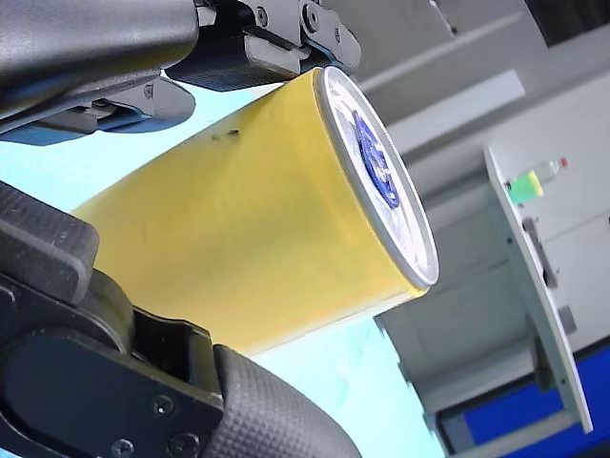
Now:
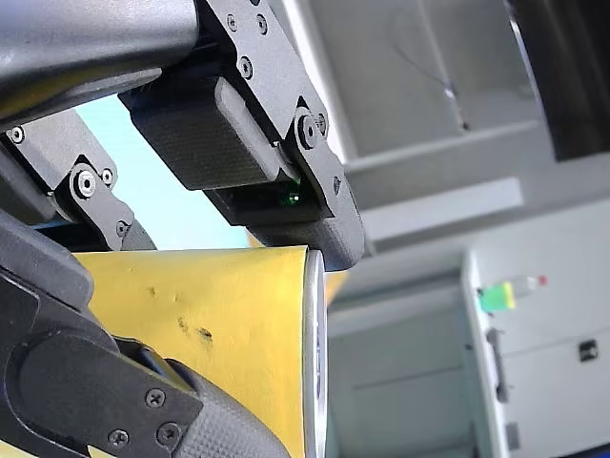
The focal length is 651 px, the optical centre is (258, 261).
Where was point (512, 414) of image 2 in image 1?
[563, 298]
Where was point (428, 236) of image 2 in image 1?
[444, 141]
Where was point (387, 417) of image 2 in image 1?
[445, 325]
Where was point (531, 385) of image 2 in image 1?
[575, 267]
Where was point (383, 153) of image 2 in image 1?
[382, 71]
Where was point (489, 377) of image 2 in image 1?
[535, 266]
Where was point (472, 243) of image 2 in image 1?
[489, 139]
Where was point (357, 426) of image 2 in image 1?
[419, 341]
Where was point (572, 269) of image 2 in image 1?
[588, 147]
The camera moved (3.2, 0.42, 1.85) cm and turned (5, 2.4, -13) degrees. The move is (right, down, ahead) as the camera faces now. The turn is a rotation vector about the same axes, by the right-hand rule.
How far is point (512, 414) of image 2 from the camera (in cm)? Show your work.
Same point in image 1: (563, 298)
Lens distortion: too large to triangulate
Depth ≈ 210.0 cm
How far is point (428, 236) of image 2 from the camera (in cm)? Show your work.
Same point in image 1: (444, 141)
Lens distortion: too large to triangulate
Depth ≈ 243.7 cm
